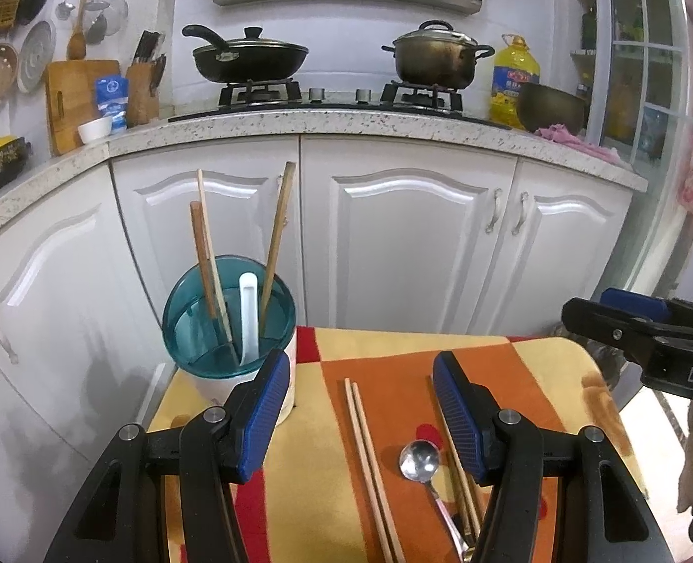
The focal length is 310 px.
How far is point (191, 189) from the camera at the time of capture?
55.6cm

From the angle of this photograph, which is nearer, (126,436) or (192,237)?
(126,436)

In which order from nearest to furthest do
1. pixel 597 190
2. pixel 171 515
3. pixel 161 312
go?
pixel 171 515, pixel 597 190, pixel 161 312

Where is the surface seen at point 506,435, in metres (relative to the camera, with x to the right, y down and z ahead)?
(0.043, 0.041, 0.066)

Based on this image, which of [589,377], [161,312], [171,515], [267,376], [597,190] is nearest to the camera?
[267,376]

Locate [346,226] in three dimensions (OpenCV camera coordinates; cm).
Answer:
(-0.1, -11.2, 62.0)

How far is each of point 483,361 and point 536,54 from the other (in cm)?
121.3

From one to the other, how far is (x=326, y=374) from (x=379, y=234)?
365 mm

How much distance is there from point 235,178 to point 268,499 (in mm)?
538

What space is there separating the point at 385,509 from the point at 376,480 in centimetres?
3.0

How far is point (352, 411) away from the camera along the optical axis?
0.30 m

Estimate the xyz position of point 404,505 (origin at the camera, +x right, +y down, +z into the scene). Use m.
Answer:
(0.049, 0.200, 0.217)

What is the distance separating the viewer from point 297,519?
0.672ft

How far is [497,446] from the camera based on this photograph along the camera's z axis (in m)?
0.07

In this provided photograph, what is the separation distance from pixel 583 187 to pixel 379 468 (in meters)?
0.74

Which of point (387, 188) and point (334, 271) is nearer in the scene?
point (387, 188)

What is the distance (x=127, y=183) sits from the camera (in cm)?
53.2

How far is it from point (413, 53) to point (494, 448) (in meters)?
0.82

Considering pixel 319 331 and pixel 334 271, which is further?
pixel 334 271

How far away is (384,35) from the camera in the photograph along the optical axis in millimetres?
800

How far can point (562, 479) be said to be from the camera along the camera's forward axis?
2.28 inches

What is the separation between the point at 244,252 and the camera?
2.134 ft

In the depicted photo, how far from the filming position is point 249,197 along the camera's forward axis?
57.6cm
